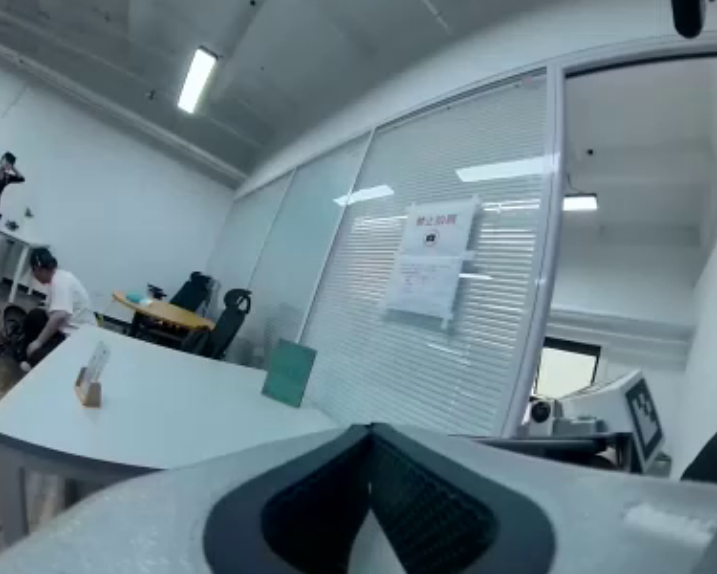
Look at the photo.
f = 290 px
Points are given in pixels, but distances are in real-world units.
(1) What's the distance between pixel (463,134) and pixel (186,44)? Roughly is fine. Write numbers in words.
Solution: four hundred fifteen centimetres
(2) how far is pixel (197,360) from pixel (150,209) in real life
Roughly is fine. Write numbers in words.
Solution: three hundred eighty-one centimetres
(3) I want to know how far pixel (197,360) is from the camera. Roughly is fine. Write numbers in words.
Solution: one hundred thirty-two centimetres
